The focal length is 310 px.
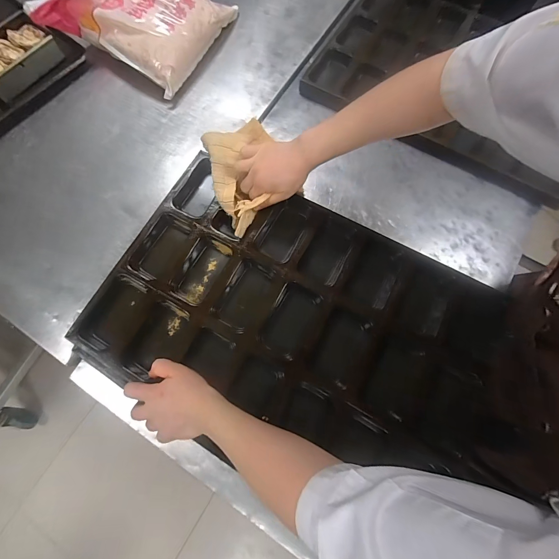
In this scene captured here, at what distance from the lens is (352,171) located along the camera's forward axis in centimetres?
65.2

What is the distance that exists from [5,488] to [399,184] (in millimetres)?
1804

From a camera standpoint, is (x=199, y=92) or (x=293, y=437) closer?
(x=293, y=437)

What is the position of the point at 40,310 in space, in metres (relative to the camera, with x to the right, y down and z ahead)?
(-0.454, 0.056, 0.563)

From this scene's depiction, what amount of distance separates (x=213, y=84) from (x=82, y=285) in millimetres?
540

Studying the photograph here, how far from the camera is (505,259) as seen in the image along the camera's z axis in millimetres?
615

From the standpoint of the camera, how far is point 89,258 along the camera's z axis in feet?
1.901

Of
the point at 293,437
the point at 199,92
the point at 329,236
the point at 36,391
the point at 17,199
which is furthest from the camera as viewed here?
the point at 36,391

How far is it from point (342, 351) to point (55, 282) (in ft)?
1.795

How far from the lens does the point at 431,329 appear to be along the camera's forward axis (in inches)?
19.34

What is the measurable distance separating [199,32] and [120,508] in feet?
5.887

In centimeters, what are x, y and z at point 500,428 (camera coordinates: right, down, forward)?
(29.6, 19.7, 44.4)

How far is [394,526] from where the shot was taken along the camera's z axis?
0.228 m

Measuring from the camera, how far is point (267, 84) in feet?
2.284

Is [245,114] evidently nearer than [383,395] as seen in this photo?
No

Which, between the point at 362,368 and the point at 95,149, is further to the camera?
the point at 95,149

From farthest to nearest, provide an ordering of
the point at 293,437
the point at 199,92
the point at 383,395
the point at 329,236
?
1. the point at 199,92
2. the point at 329,236
3. the point at 383,395
4. the point at 293,437

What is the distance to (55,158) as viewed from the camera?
2.033 ft

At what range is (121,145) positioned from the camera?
644mm

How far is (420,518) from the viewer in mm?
219

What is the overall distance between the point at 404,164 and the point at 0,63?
92.1cm

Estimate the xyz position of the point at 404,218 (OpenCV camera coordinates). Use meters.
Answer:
(0.251, -0.126, 0.627)

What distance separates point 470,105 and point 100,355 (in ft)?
1.884
